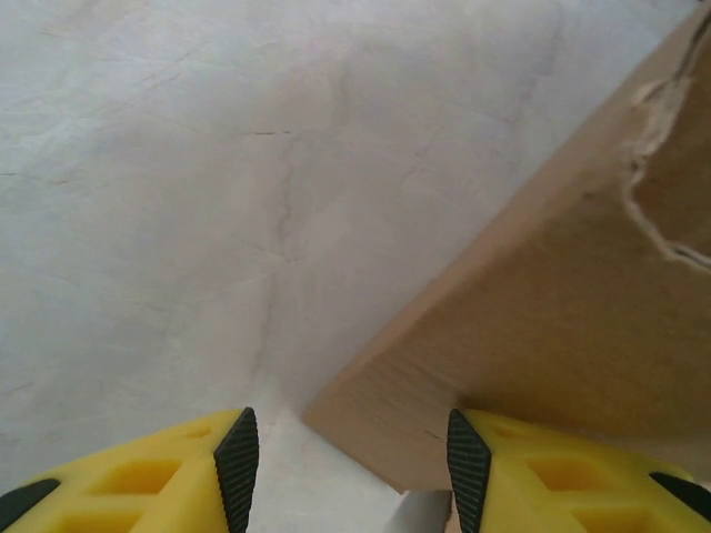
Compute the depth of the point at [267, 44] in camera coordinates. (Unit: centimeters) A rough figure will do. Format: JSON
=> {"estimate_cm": 24}
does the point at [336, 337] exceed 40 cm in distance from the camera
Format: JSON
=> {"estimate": false}
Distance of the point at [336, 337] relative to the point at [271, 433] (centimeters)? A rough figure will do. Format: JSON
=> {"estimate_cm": 5}
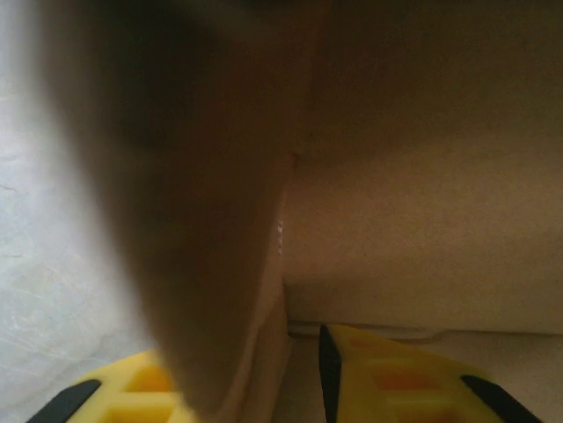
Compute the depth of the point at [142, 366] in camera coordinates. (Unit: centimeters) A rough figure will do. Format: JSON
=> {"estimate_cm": 7}
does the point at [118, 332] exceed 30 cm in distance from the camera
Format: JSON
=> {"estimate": false}
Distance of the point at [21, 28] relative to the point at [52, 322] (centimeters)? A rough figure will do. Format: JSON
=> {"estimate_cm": 26}
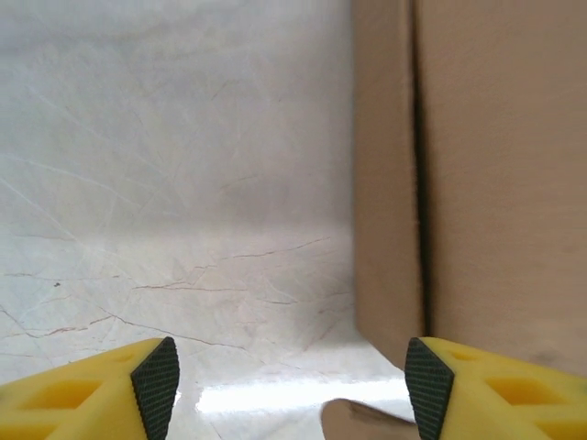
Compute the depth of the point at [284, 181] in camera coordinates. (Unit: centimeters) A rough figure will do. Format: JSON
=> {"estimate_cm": 16}
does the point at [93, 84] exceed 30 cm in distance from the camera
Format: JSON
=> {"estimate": false}
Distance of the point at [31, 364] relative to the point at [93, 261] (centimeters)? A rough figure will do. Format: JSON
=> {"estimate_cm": 5}
